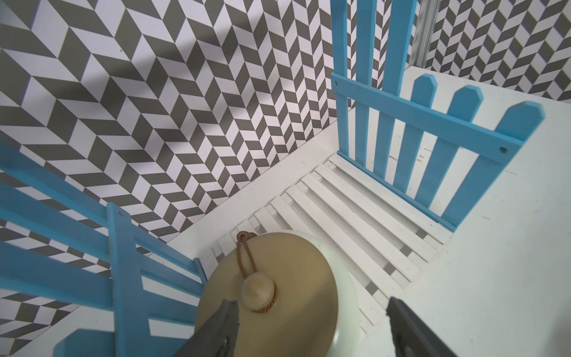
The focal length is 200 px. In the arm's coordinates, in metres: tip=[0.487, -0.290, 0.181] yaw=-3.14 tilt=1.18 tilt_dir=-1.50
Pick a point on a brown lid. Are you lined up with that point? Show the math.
Brown lid: pixel (294, 330)
Where the gripper would land if lowered vertically: (313, 321)
Error right in the picture: about -0.012 m
Error up in the picture: about -0.005 m
Picture right, in the arm's axes = (cos(yaw), sin(yaw)) = (cos(-3.14), sin(-3.14)) = (-1.000, -0.002)
Picture up, in the arm's axes = (-sin(yaw), cos(yaw)) = (0.002, -1.000)
Move = error right * picture right + error up * picture up = -0.012 * (-1.000, -0.002) + (-0.005) * (0.002, -1.000) = (0.012, 0.005) m
Target = tip + move = (0.487, -0.290) + (0.012, 0.005) = (0.499, -0.285) m
Length of the move = sqrt(0.012^2 + 0.005^2) = 0.013 m
Lined up (within 0.02 m)? 0.013 < 0.02, so yes
